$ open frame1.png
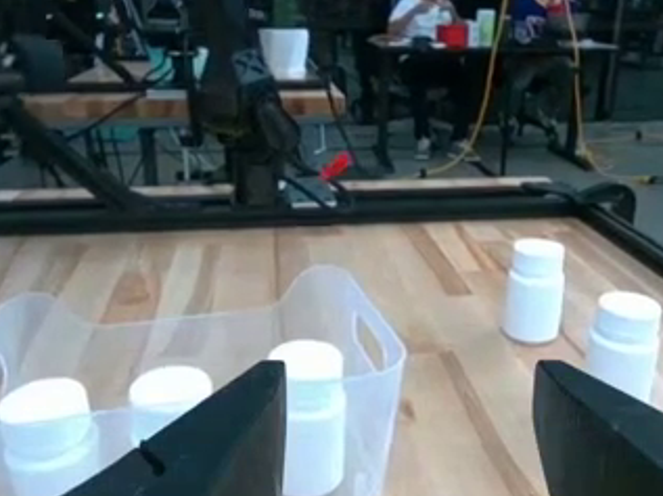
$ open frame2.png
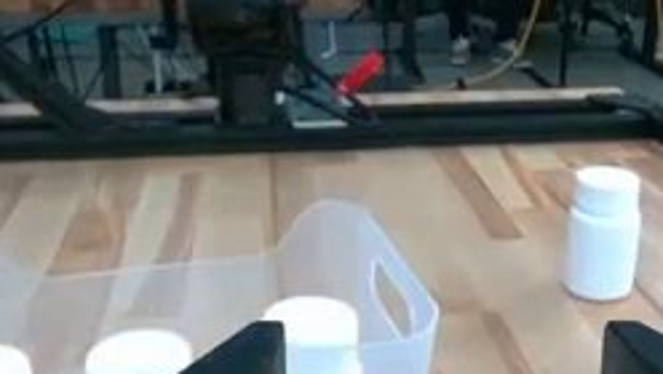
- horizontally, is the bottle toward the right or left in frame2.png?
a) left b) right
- b
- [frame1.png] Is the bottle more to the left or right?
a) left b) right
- b
